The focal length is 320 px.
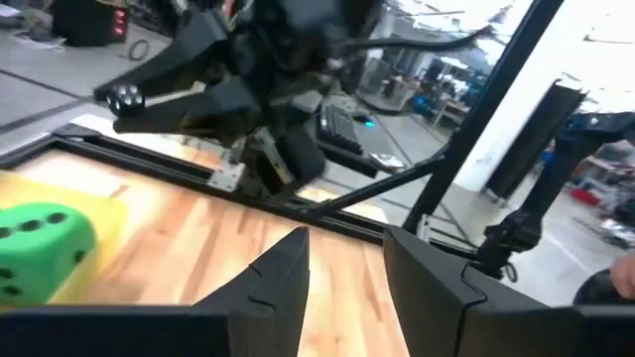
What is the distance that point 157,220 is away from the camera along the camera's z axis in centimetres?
52.0

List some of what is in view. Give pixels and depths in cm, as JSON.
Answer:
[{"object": "green die", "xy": [41, 247], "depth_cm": 30.5}]

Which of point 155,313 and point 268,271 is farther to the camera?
point 268,271

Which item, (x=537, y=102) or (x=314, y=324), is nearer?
(x=314, y=324)

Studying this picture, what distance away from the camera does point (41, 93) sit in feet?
8.340

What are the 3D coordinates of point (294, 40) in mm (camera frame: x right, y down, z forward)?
(-16, -87, 196)

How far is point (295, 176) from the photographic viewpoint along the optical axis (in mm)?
216

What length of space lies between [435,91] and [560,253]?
2.510 meters

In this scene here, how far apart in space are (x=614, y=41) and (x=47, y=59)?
5751 millimetres

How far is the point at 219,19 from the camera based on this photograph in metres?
0.202

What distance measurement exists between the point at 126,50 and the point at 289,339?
526.8 cm

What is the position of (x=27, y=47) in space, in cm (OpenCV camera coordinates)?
(-295.0, -135.6, 320.6)

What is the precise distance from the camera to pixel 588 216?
4640mm

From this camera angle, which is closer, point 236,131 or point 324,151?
point 236,131

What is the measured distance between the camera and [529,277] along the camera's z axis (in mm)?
2799

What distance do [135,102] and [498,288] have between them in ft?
0.606

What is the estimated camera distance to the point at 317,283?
53.3 centimetres

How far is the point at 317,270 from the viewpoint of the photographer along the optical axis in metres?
0.564
